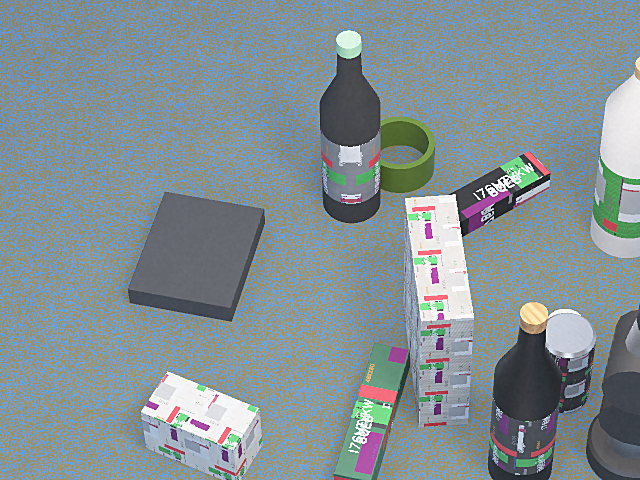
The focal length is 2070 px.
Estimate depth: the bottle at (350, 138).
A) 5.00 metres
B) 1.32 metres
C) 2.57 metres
C) 2.57 metres

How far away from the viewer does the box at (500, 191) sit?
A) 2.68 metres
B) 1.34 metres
A) 2.68 metres

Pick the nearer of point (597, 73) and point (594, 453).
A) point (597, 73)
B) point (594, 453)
B) point (594, 453)

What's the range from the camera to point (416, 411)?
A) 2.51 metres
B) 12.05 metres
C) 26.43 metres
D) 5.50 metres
A) 2.51 metres

